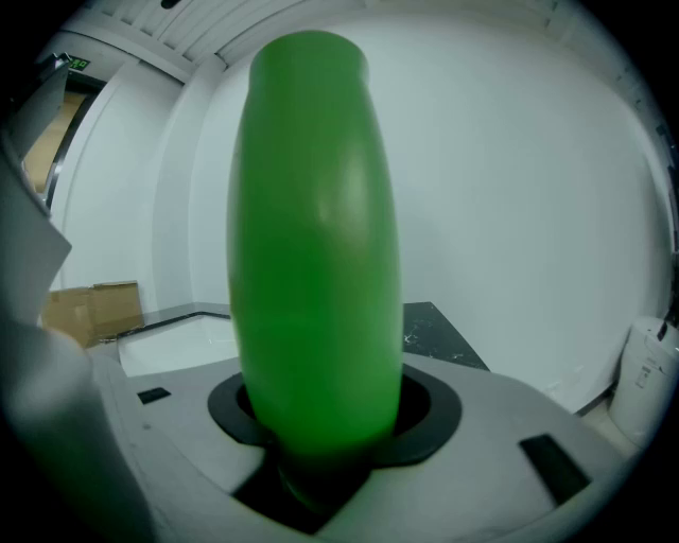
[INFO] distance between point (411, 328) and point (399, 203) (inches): 11.5
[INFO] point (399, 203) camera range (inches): 14.3
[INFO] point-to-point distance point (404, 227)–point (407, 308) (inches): 7.4
